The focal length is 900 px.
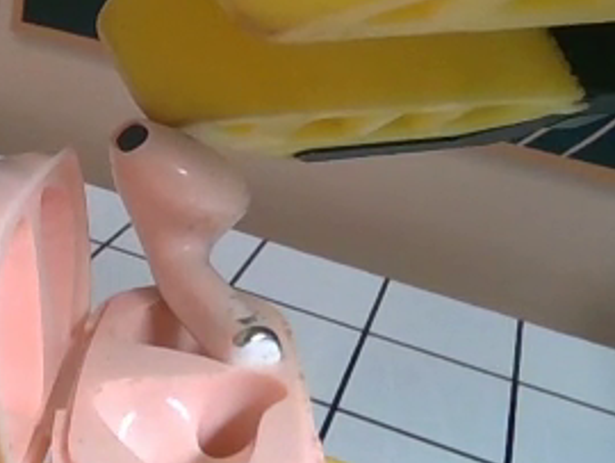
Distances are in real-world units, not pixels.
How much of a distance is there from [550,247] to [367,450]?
30.0 centimetres

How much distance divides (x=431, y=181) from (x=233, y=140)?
658mm

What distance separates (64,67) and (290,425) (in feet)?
2.538

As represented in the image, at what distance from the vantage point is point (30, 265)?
0.078 m

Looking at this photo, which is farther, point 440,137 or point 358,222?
point 358,222

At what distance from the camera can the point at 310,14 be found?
70 mm

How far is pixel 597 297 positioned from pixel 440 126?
0.668m

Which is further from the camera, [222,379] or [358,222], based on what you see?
[358,222]

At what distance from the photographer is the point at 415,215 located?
2.523 feet

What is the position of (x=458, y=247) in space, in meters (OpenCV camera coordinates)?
(0.120, 0.012, 0.770)

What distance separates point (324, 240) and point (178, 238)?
70.4 cm

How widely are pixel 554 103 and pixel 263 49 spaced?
0.043m

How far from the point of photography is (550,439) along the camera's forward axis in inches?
22.68

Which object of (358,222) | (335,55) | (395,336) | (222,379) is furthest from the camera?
(358,222)

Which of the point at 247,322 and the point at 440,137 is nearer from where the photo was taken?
the point at 247,322

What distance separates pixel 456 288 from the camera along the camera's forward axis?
781mm

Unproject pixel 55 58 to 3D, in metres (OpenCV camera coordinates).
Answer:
(-0.231, -0.160, 0.801)

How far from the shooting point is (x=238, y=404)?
0.269ft

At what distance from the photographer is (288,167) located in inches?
30.80

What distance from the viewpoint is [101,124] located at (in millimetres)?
811

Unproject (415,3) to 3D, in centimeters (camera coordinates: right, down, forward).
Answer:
(0.8, -1.8, 7.2)

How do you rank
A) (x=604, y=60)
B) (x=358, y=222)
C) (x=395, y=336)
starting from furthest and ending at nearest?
(x=358, y=222) > (x=395, y=336) > (x=604, y=60)

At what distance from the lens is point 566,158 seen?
28.66 inches
